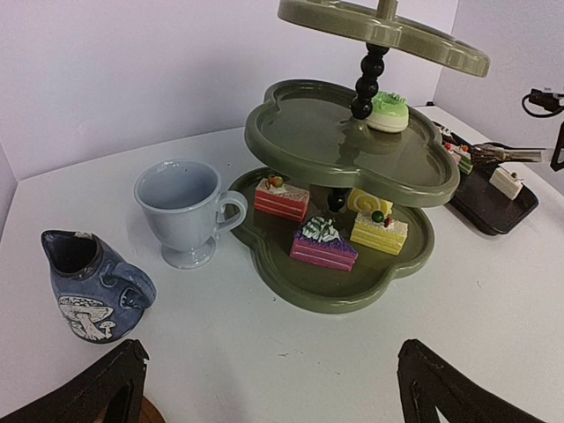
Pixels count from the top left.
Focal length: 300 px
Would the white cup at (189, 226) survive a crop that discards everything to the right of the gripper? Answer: yes
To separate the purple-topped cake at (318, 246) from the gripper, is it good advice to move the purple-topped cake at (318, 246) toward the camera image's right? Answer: yes
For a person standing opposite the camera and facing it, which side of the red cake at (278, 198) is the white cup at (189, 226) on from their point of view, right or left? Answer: right
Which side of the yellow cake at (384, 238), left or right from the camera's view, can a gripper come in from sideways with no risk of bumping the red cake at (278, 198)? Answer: right
